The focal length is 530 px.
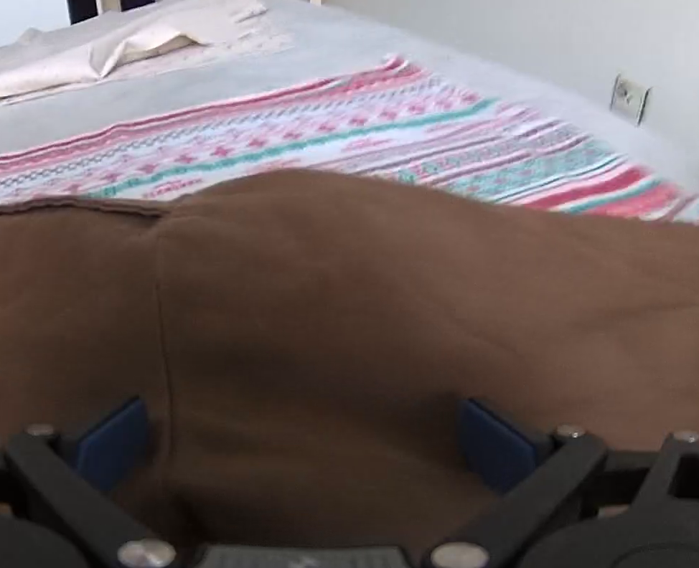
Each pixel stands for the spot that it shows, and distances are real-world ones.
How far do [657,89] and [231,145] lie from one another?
94.2 centimetres

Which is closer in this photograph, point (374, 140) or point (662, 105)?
point (374, 140)

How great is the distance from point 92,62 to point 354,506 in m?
0.611

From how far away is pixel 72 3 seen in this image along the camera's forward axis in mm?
1562

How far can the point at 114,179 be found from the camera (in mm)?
296

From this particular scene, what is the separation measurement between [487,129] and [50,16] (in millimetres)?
1892

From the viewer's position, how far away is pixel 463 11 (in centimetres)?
123.5

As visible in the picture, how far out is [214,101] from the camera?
388mm

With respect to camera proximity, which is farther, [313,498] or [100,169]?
[100,169]

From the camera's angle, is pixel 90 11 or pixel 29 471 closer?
pixel 29 471

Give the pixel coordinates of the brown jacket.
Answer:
(295,315)

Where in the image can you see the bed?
(23, 115)

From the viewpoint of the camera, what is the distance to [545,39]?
1066 mm

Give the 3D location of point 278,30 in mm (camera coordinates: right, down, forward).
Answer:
(-85, -319, 613)

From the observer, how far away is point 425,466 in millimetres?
126

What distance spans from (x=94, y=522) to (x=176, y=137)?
1.027 ft

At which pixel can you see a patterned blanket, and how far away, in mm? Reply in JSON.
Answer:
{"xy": [331, 135], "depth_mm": 321}

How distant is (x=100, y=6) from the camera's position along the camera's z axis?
5.321 ft

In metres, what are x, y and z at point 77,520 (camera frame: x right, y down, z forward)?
(-0.037, 0.033, 0.061)

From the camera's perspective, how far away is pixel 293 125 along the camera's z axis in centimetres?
33.8
